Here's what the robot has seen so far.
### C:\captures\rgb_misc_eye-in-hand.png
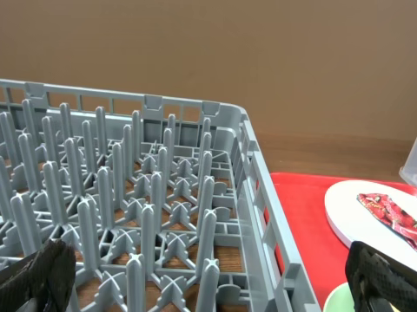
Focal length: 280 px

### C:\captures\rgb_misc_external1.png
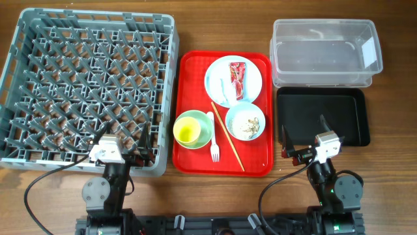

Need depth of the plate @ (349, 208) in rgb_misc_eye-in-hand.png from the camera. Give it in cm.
40.7 cm or so.
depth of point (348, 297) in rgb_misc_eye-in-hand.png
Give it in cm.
Its depth is about 24.8 cm.
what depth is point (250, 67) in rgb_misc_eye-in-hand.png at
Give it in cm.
Estimated at 57.6 cm.
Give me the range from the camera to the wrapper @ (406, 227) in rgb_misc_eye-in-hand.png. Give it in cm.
Depth: 37.1 cm.
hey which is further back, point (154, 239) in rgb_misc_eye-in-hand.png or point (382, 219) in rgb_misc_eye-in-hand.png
My answer is point (382, 219) in rgb_misc_eye-in-hand.png.
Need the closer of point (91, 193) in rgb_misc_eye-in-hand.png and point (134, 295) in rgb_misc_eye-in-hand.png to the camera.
Going with point (134, 295) in rgb_misc_eye-in-hand.png.
